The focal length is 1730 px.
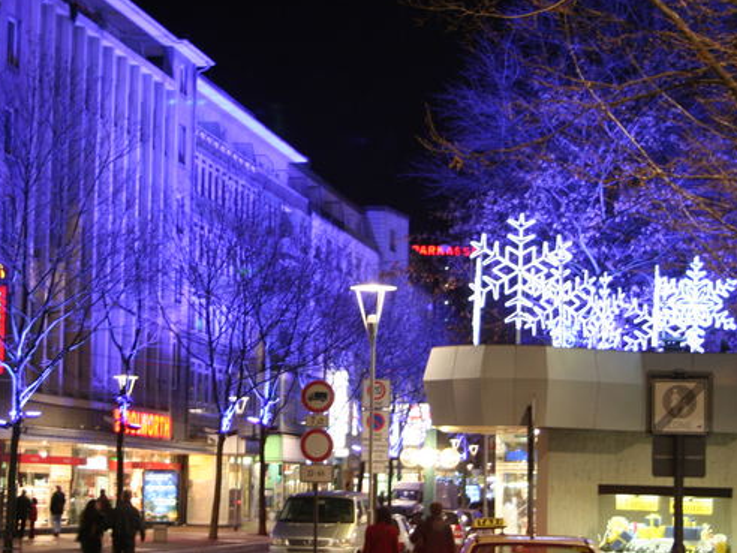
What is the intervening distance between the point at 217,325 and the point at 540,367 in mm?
41012

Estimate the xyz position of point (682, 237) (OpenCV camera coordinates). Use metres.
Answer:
(7.15, -0.89, 39.66)

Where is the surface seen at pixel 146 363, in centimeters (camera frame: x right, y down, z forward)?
(-930, 363, 7241)

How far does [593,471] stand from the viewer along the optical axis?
29.5 m

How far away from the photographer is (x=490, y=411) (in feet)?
95.8

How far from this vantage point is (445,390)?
30.0 m

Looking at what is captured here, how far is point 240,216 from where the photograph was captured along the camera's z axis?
71.9 meters

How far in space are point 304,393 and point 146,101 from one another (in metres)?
45.7

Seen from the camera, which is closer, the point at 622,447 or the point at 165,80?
the point at 622,447

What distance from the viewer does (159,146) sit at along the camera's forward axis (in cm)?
7296

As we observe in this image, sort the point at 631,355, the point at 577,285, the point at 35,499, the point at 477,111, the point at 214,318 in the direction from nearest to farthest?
the point at 631,355 → the point at 577,285 → the point at 477,111 → the point at 35,499 → the point at 214,318

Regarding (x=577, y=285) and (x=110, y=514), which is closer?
(x=110, y=514)

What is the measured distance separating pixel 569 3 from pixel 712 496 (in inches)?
584

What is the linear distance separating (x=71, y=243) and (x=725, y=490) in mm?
25818

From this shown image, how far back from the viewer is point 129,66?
70398 millimetres

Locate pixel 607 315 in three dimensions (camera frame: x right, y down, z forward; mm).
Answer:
(4926, 802, 35862)

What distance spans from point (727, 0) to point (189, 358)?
61627mm

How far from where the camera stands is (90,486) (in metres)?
65.8

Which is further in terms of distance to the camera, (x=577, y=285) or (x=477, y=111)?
(x=477, y=111)

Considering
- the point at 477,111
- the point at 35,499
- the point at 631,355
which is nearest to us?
the point at 631,355

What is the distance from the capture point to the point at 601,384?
94.9ft

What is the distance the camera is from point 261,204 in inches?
3123

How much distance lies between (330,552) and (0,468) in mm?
22079
